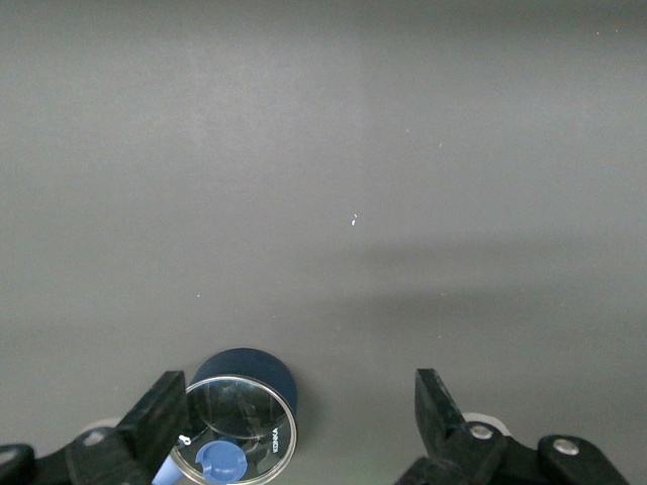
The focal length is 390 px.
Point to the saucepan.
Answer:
(241, 412)

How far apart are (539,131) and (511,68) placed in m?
0.089

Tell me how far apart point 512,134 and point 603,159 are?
0.421 ft

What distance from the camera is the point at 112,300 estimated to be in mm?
551

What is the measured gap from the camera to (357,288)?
550 millimetres

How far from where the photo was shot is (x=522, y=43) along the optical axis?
478 millimetres

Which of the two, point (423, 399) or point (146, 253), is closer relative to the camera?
point (423, 399)

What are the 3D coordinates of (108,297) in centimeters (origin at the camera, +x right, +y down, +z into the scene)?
(-30.8, 7.2, 55.0)

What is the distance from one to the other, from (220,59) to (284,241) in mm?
242

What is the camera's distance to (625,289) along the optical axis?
555mm

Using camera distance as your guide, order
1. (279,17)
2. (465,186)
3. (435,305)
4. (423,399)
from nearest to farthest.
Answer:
(423,399)
(279,17)
(465,186)
(435,305)

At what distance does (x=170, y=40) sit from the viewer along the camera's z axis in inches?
18.64

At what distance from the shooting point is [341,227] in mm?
530

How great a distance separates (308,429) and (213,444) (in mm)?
184

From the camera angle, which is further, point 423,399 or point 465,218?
point 465,218

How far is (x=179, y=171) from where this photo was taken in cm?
51.0

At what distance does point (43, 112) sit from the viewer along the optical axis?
491 millimetres

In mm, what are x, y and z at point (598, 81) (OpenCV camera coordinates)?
(343, -209, 489)
